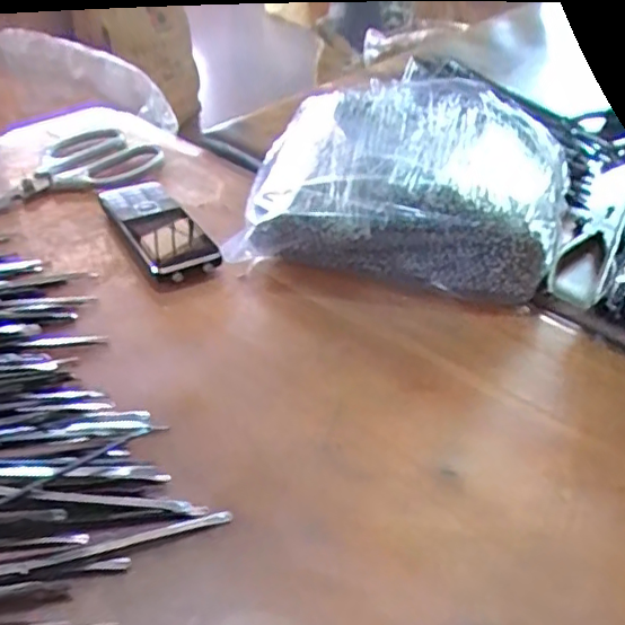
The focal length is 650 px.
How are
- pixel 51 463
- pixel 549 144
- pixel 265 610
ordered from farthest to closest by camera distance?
pixel 549 144, pixel 51 463, pixel 265 610

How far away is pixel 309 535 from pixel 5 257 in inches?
11.82

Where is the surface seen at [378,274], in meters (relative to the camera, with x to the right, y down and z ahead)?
(0.048, -0.027, 0.467)

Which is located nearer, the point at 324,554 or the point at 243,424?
the point at 324,554

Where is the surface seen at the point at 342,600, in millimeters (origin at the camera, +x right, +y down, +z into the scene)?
(13, 127, 285)

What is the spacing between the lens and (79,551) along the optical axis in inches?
11.27

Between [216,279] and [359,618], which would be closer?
[359,618]

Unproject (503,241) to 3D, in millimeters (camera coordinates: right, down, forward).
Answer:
(126, -46, 425)

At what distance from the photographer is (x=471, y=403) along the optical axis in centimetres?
38.4

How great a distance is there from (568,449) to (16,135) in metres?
0.55

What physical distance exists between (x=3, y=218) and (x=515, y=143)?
1.315ft

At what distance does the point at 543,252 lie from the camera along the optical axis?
432 millimetres

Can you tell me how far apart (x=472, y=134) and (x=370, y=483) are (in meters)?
0.30

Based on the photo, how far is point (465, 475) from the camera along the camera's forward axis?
341 millimetres

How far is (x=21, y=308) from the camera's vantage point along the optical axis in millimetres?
411

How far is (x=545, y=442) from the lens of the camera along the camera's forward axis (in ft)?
1.18

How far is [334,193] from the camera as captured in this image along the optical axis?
17.38 inches

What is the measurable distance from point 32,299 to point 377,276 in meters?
0.23

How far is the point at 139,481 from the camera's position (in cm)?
31.9

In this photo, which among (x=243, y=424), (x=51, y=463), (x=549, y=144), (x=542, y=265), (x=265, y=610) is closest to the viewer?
(x=265, y=610)

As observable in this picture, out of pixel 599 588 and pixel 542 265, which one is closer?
pixel 599 588

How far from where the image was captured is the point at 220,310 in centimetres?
43.5

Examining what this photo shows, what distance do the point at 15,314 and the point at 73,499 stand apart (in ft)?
0.49
